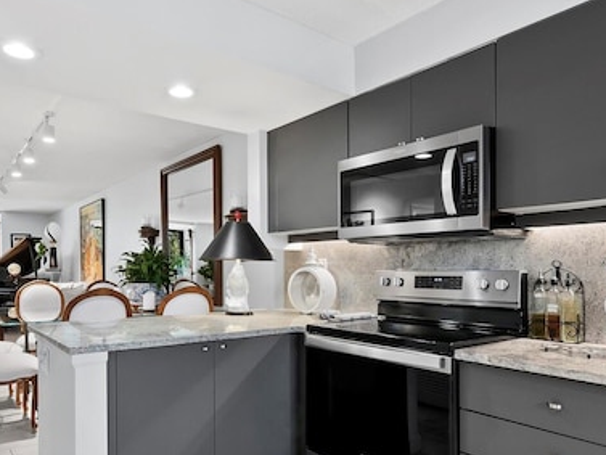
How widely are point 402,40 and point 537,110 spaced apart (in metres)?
0.85

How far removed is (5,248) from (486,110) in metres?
10.2

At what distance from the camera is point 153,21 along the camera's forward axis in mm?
1984

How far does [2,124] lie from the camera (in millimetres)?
3959

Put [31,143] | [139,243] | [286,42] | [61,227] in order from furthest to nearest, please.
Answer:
1. [61,227]
2. [139,243]
3. [31,143]
4. [286,42]

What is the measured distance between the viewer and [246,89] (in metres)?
2.65

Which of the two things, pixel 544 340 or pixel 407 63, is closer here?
pixel 544 340

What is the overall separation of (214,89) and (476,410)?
1.96m

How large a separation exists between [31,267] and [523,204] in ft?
23.0

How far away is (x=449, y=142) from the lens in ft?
7.27

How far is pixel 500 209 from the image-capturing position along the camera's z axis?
2148 millimetres

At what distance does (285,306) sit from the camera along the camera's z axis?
3380 millimetres

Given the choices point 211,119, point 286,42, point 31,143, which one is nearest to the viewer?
point 286,42

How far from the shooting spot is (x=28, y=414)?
3594mm

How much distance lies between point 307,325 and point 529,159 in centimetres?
116

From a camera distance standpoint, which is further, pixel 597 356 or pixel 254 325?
pixel 254 325

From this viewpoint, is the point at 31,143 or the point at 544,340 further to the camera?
the point at 31,143

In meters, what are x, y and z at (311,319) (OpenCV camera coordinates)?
(0.03, 0.52, 2.73)

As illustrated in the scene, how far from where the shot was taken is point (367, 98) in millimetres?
2725

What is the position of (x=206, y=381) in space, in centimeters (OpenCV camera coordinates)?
(-43, 68, 207)

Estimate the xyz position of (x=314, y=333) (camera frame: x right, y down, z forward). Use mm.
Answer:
(44, 506, 2297)

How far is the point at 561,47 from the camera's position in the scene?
2010 mm

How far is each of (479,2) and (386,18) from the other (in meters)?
0.45
